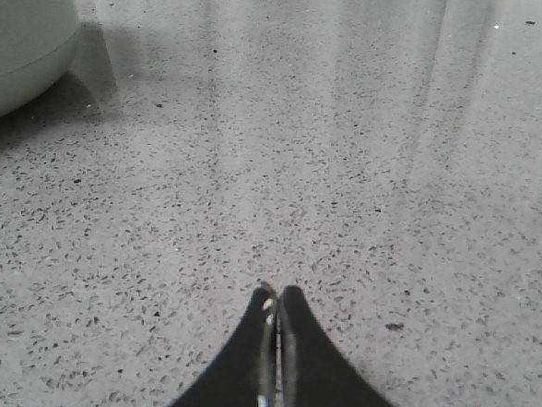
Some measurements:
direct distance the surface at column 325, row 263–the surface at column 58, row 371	10.2 centimetres
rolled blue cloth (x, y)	rolled blue cloth not found
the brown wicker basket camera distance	no brown wicker basket in this image
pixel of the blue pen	not in frame
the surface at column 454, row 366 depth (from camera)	15.0 centimetres
